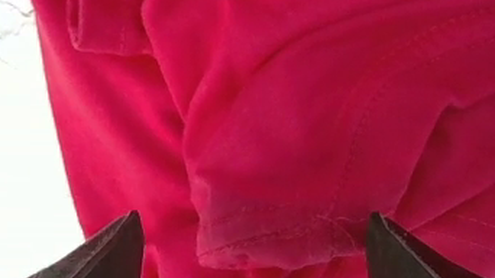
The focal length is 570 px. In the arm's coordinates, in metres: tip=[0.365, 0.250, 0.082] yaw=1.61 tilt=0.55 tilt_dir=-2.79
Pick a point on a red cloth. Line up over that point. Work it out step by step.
Red cloth: at (311, 13)
Where the gripper would land: (259, 214)
Gap right in the picture ≈ 0.012 m
Gap up in the picture ≈ 0.054 m
Picture right, in the arm's axes = (cos(yaw), sin(yaw)) = (cos(1.61), sin(1.61)) = (-0.039, 0.999)
Picture up, in the arm's axes = (-sin(yaw), cos(yaw)) = (-0.999, -0.039)
Move = gap right * picture right + gap up * picture up = 0.012 * (-0.039, 0.999) + 0.054 * (-0.999, -0.039) = (-0.054, 0.010) m
Goal = tip + move = (0.365, 0.250) + (-0.054, 0.010) = (0.311, 0.260) m
Length of the move = sqrt((-0.054)^2 + 0.010^2) = 0.055 m
Lined up before the move (within 0.02 m)? 0.055 >= 0.02, so no
